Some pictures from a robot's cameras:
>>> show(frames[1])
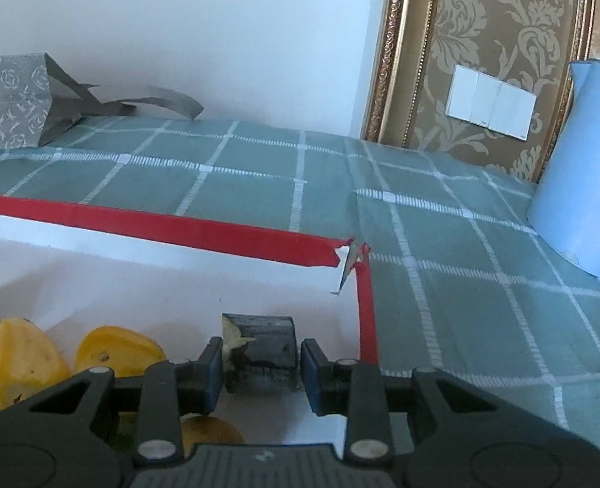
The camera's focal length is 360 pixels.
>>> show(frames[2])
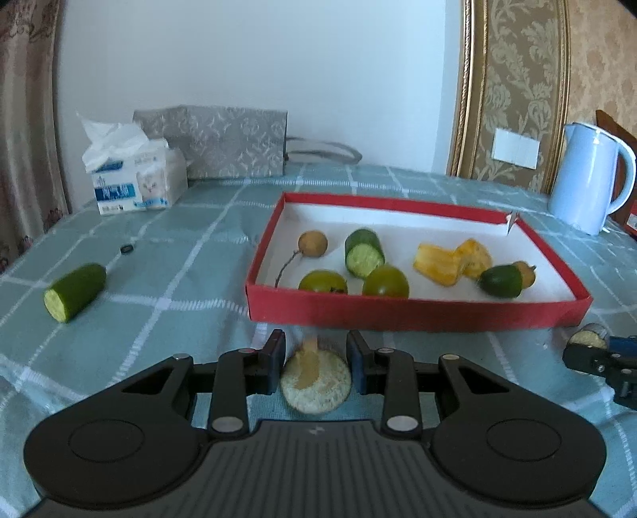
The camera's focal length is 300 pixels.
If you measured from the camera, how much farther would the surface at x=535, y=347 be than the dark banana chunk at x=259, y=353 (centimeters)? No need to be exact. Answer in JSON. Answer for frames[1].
{"answer_cm": 8}
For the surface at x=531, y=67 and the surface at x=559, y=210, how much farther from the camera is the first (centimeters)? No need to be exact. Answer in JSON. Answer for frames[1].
{"answer_cm": 15}
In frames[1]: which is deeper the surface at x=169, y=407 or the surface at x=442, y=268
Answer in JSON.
{"answer": "surface at x=442, y=268"}
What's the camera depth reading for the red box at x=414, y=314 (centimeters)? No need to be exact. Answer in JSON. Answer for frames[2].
{"answer_cm": 19}
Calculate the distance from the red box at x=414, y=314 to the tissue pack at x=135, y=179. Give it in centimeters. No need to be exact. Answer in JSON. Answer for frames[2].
{"answer_cm": 39}
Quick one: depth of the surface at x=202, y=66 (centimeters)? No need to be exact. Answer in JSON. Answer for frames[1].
{"answer_cm": 58}
